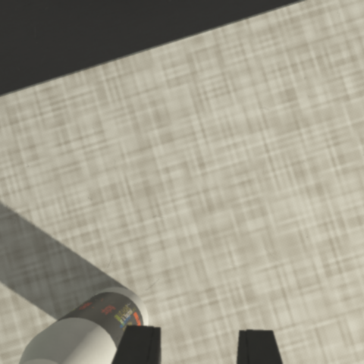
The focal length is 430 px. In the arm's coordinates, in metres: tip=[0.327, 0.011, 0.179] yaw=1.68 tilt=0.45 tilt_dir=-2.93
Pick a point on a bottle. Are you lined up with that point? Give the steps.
Bottle: at (88, 331)
Going straight down, the gripper lands at: (215, 270)
Gap right in the picture: about -0.053 m
Gap up in the picture: about -0.015 m
Picture right, in the arm's axes = (cos(yaw), sin(yaw)) = (cos(1.68), sin(1.68)) = (-0.109, 0.994)
Picture up, in the arm's axes = (-sin(yaw), cos(yaw)) = (-0.994, -0.109)
Move = gap right * picture right + gap up * picture up = -0.053 * (-0.109, 0.994) + (-0.015) * (-0.994, -0.109) = (0.021, -0.051) m
New position = tip + move = (0.327, 0.011) + (0.021, -0.051) = (0.348, -0.040) m
Length of the move = sqrt(0.021^2 + (-0.051)^2) = 0.055 m
Lined up (within 0.02 m)? 0.055 >= 0.02, so no
